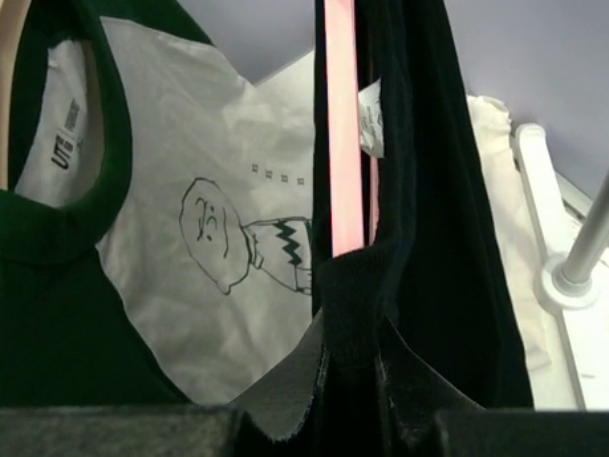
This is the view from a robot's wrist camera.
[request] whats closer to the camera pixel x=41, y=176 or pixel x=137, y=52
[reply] Pixel x=41, y=176, it seems.
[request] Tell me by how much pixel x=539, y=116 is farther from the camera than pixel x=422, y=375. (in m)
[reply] My estimate is 0.456 m.
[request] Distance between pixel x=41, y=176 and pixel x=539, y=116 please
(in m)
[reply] Just about 0.480 m.
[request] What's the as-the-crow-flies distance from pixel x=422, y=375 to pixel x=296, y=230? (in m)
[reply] They're about 0.443 m apart.
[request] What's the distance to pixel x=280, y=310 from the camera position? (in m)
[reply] 0.471 m from the camera.
